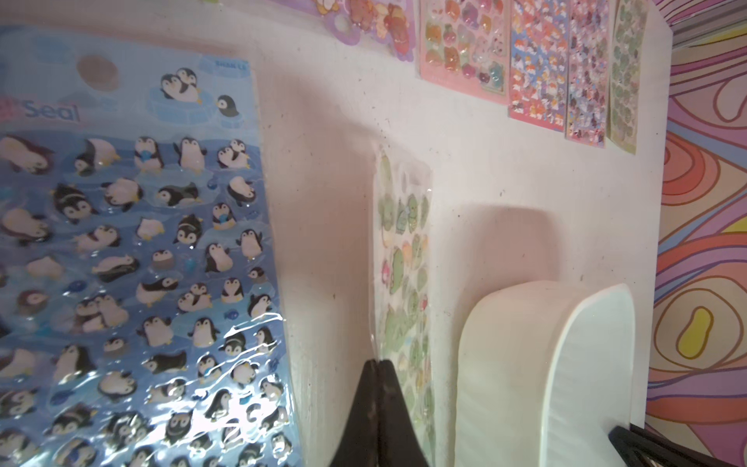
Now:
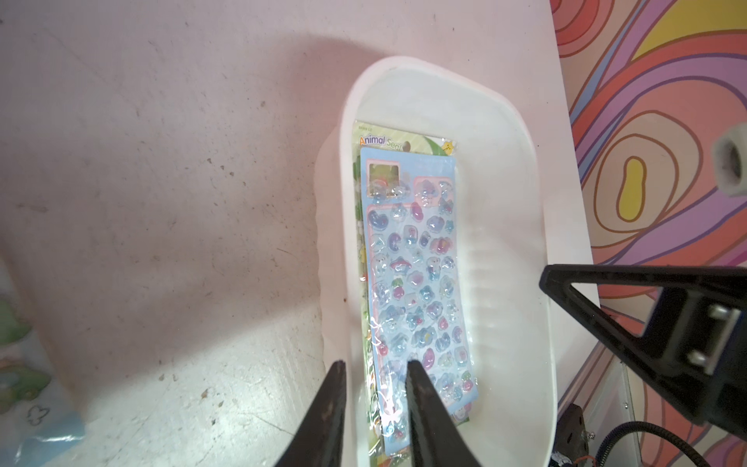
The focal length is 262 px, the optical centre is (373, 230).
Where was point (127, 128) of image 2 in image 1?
[479, 271]
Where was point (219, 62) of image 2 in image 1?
[514, 230]
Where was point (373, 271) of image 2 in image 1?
hidden
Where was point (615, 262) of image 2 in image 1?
[665, 385]
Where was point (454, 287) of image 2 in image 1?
hidden
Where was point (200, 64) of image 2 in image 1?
[508, 232]
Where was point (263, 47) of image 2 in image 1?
[531, 220]
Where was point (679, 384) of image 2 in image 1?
moved
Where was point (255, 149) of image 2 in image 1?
[515, 283]
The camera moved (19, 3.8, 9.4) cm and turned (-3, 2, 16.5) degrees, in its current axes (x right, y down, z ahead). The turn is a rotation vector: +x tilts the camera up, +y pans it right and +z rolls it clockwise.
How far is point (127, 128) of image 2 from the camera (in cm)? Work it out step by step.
In image 1: (479, 271)
Lens distortion: small
Without the rotation = (479, 271) rotated by (3, -2, -16.5) degrees = (473, 227)
Shift in x = 473 - 127 = 346 px
Pixels from centre = 473 - 373 = 100 px
Depth = (focal length * move right - pixels from centre * move ahead) / shift = (262 * 19 - 100 * 9.4) / 346 = (4978 - 940) / 346 = 4038 / 346 = 11.7 cm
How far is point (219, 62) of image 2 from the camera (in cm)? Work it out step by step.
In image 1: (514, 230)
Lens distortion: small, but non-square pixels can throw off triangulation
Depth ~ 13.8 cm
